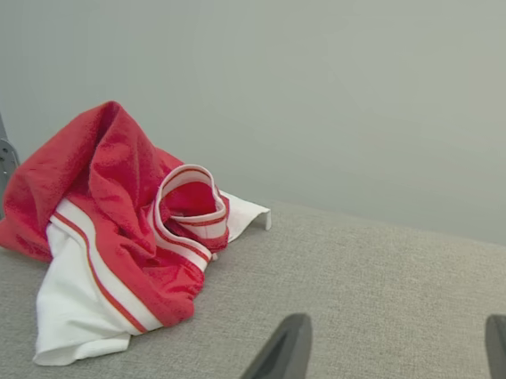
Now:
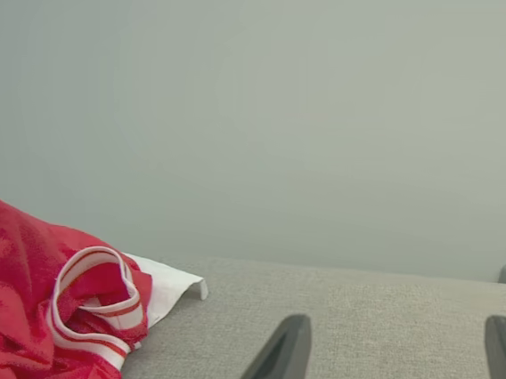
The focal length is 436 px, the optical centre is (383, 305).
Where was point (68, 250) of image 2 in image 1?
[165, 167]
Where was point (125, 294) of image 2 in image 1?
[212, 208]
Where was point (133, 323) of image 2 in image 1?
[217, 234]
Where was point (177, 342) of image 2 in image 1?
[247, 260]
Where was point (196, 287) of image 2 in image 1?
[262, 218]
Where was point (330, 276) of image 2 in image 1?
[376, 224]
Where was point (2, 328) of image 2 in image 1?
[117, 218]
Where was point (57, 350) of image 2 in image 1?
[156, 245]
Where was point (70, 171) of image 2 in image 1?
[136, 114]
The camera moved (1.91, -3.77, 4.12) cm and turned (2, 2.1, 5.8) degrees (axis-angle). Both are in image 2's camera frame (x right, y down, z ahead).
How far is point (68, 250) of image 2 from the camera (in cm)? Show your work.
Same point in image 1: (165, 167)
Lens distortion: too large to triangulate
Depth by eye ~ 26.1 cm
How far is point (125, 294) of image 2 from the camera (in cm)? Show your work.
Same point in image 1: (212, 208)
Lens distortion: small
With the camera's turn undone = (212, 208) rotated by (-2, -2.1, -5.8) degrees = (186, 241)
Shift in x = 186 - 125 = 61 px
Pixels from centre = 186 - 383 = -197 px
Depth = (focal length * move right - pixels from centre * move ahead) / shift = (436 * 1.91 - (-197) * 4.12) / 61 = (832.76 - (-811.64)) / 61 = 1644.4 / 61 = 27.0 cm
